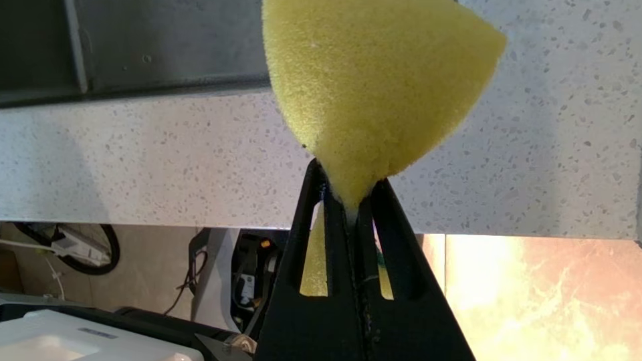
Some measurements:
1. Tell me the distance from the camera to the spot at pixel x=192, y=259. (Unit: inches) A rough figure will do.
46 inches
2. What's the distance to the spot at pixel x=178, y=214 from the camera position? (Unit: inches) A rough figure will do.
14 inches
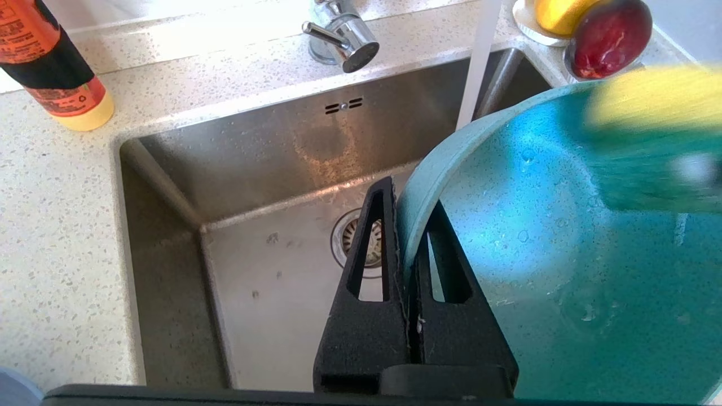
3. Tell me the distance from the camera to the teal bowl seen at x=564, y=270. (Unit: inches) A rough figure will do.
6 inches
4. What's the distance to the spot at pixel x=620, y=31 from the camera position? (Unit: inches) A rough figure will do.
16 inches
